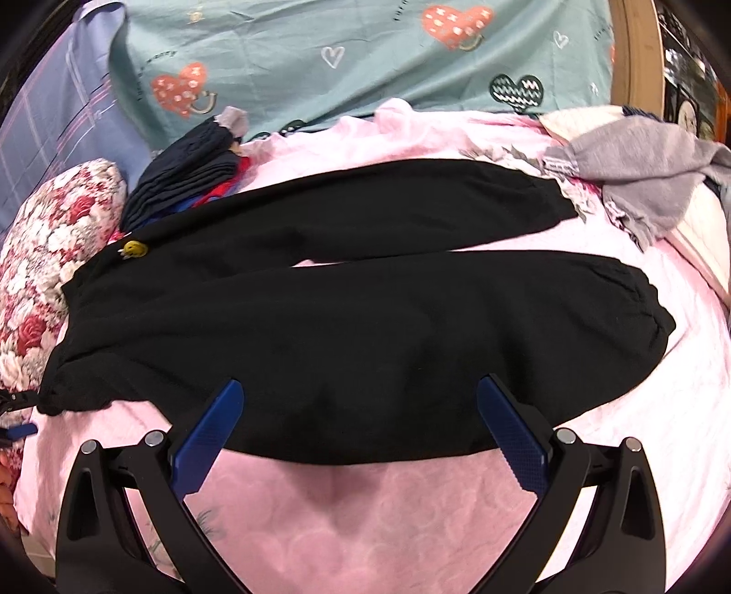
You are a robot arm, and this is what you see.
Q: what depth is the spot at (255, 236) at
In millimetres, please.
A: roughly 285 mm
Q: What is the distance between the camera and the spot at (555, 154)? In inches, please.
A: roughly 13.5 in
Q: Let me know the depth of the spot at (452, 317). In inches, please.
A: roughly 8.2 in
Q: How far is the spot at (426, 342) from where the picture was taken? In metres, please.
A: roughly 0.196 m
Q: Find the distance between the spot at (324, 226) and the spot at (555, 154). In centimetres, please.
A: roughly 40.7 cm
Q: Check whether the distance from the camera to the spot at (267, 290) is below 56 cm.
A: yes
